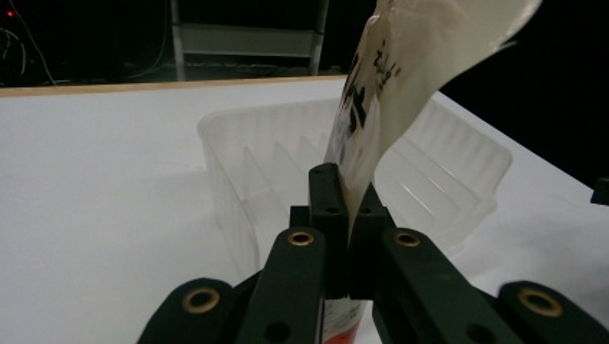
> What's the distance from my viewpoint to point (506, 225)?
13 in
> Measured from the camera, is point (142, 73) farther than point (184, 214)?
yes
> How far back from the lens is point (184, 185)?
12 in
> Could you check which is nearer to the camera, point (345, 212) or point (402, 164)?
point (345, 212)
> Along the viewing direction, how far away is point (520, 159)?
17 in
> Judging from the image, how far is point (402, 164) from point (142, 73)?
67 in
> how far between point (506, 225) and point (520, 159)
6 in
